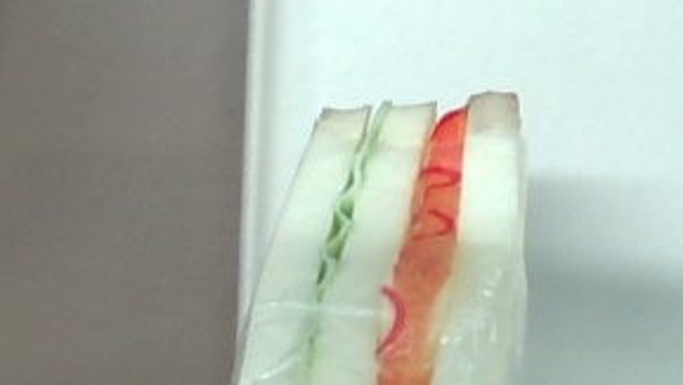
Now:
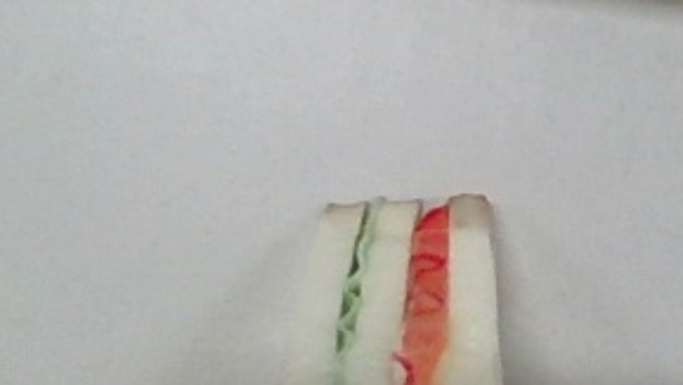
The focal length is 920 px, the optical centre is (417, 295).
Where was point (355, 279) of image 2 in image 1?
moved
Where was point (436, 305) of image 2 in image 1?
moved
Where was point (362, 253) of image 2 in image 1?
moved
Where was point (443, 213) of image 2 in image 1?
moved
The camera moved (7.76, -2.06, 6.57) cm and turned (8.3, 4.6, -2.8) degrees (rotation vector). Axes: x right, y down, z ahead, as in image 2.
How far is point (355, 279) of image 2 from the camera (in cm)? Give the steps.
In image 1: it moved, so can't triangulate
Depth by eye ≈ 21.7 cm
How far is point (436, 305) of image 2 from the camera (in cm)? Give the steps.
In image 1: it moved, so can't triangulate
Depth by eye ≈ 21.3 cm
